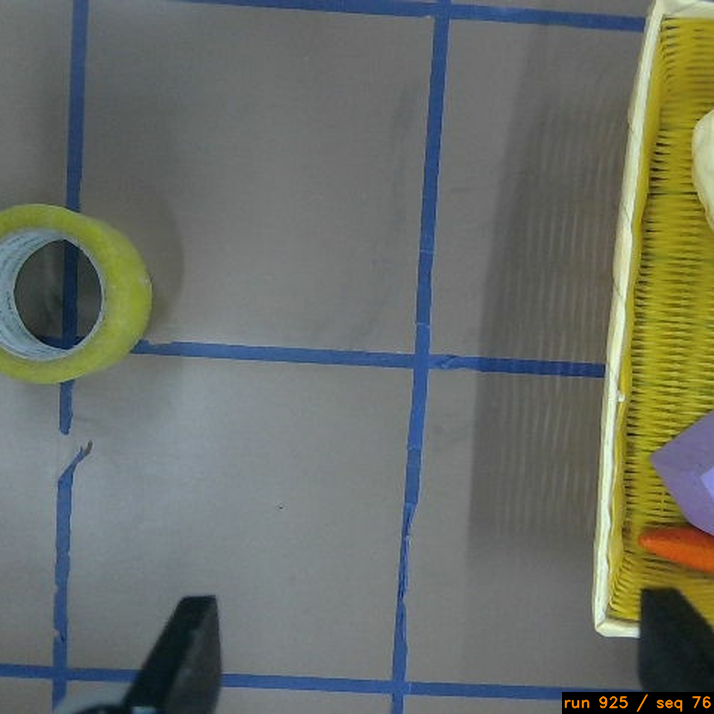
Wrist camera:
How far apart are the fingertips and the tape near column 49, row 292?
40.2 centimeters
